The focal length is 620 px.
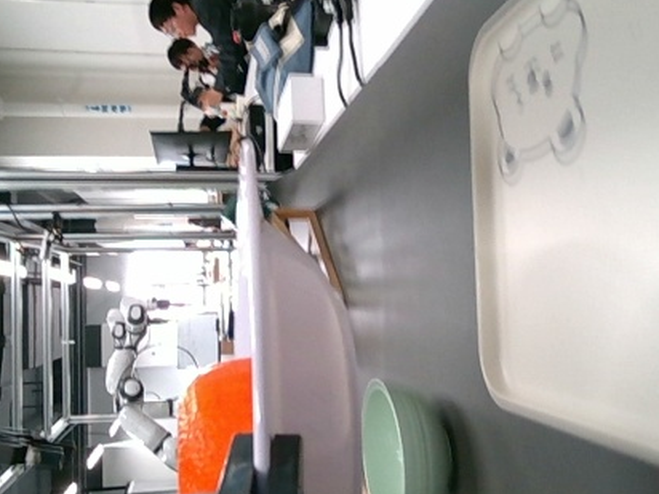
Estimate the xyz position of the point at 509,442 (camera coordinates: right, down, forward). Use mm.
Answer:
(128, 139, 444)

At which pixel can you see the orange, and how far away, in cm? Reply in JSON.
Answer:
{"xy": [215, 427], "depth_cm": 21.1}

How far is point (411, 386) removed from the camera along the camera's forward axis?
649 mm

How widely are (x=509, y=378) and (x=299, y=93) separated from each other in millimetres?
846

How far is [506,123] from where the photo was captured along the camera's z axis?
0.449m

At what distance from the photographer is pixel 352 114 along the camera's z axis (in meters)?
0.906

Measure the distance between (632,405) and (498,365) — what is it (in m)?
0.141

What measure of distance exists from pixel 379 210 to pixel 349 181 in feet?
0.567

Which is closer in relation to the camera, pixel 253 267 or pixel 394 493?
pixel 253 267

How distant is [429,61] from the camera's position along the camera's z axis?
2.003 ft

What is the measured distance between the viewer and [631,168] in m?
0.321

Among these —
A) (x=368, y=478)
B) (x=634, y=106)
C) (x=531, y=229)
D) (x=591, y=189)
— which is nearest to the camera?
(x=634, y=106)

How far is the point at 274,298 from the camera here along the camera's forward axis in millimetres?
184

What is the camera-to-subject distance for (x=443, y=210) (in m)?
0.568

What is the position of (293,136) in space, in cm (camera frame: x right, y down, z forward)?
(-7.3, -21.8, 122.9)

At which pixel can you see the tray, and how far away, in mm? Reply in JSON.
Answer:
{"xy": [643, 195], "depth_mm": 312}

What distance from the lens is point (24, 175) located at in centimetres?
137.9

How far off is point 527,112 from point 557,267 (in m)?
0.110

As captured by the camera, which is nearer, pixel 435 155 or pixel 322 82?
pixel 435 155
